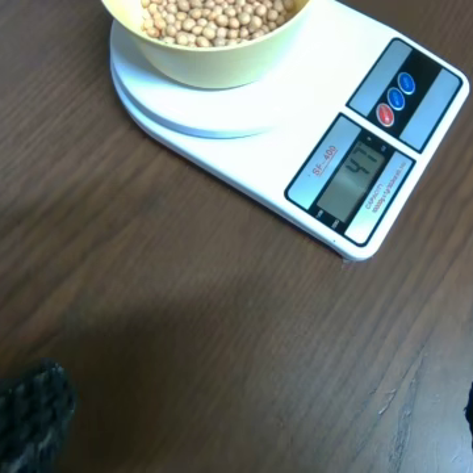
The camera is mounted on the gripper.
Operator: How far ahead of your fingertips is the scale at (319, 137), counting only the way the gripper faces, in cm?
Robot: Approximately 18.4 centimeters.
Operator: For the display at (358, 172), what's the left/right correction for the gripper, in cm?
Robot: Best guess: 5.0 centimeters right.
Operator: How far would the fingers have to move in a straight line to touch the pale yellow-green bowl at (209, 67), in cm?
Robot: Estimated at 17.3 centimeters.
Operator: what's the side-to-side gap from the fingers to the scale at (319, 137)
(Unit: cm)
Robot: Looks like 2.7 centimeters right.
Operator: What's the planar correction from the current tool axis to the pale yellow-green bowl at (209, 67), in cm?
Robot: It's 3.2 centimeters left and 5.4 centimeters up.
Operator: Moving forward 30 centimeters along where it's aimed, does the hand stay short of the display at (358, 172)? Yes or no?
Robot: No.
